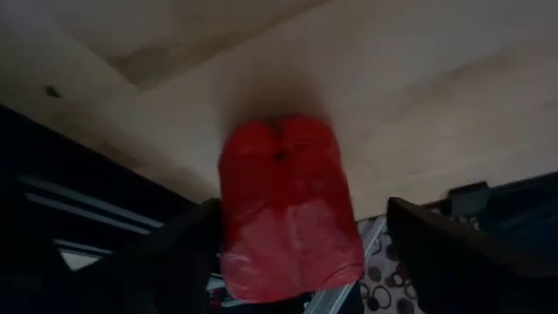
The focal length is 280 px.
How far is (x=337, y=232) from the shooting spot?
98mm

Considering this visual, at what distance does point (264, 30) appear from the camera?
0.277 ft

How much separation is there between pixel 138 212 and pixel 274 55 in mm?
109

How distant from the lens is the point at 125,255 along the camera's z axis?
6.2 centimetres

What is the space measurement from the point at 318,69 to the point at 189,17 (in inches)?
1.81

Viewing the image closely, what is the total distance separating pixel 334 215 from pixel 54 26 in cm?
9.9

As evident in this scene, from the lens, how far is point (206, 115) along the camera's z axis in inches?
4.51

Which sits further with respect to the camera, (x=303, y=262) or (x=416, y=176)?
(x=416, y=176)

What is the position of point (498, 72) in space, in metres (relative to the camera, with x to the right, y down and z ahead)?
(0.090, -0.036, 0.116)

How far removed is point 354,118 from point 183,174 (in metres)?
0.094

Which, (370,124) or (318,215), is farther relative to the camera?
(370,124)

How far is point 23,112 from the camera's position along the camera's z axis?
100 millimetres

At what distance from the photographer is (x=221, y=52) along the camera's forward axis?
0.090 m

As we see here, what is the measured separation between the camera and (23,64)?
0.083m

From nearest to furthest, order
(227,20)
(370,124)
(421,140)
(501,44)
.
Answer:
(227,20) < (501,44) < (370,124) < (421,140)

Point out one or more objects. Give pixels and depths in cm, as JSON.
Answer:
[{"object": "pepper", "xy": [288, 205], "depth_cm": 9.4}]

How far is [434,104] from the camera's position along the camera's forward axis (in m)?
0.129

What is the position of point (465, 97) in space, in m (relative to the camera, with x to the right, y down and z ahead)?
(0.084, -0.028, 0.128)
